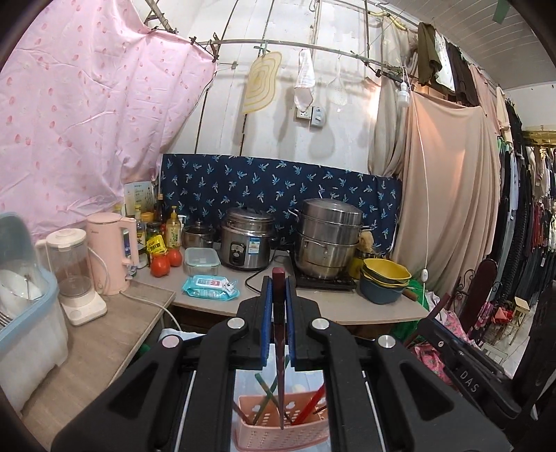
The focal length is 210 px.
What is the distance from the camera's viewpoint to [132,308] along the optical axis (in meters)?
0.49

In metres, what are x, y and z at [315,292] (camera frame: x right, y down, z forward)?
(0.159, 0.286, 0.875)

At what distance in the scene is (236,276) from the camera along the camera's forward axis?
0.90 m

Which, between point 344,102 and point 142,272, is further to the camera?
point 344,102

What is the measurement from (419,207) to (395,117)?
1.881 ft

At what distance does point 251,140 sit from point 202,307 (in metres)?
0.97

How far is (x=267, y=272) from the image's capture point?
0.99 meters

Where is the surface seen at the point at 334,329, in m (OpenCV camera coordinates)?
(0.022, 0.041, 0.075)

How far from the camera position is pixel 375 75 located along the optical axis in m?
1.04

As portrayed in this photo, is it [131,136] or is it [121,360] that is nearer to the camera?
[121,360]

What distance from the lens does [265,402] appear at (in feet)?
0.81

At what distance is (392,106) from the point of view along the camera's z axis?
1.05 meters

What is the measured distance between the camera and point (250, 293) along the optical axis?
0.78m

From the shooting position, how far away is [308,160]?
1252 millimetres

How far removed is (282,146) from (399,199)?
2.565 feet

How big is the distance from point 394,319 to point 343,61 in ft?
5.08

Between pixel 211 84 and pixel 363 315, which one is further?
pixel 211 84
